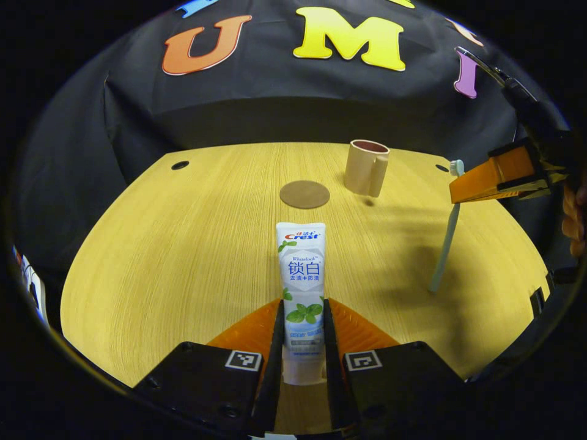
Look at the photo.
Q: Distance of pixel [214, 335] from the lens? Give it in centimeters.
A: 14.8 centimeters
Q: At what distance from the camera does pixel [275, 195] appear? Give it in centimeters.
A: 31.9 centimeters
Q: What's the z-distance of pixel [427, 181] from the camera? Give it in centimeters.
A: 38.1 centimeters
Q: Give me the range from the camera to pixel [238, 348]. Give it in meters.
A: 0.075 meters
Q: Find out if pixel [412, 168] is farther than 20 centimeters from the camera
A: yes
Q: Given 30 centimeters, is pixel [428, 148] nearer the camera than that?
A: no
